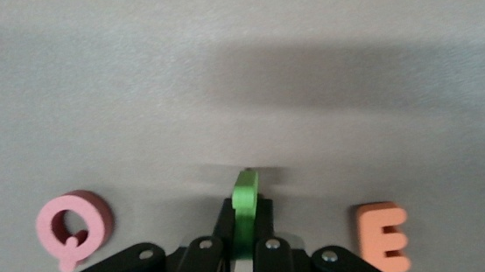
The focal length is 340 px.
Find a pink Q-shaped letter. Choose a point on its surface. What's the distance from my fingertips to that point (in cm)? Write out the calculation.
Where the fingertips would meet: pixel (247, 229), depth ≈ 16.4 cm
Pink Q-shaped letter: pixel (72, 249), depth ≈ 15.9 cm
Ahead = object depth - fingertip depth = 15.9 - 16.4 = -0.5 cm
Right of the fingertips ≈ -8.2 cm
Down from the fingertips ≈ 0.8 cm
Distance = √(ahead² + right² + down²) = √((-0.5)² + (-8.2)² + 0.8²) = 8.3 cm
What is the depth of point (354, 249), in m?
0.16
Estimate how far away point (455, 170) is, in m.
0.15
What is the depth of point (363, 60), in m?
0.15
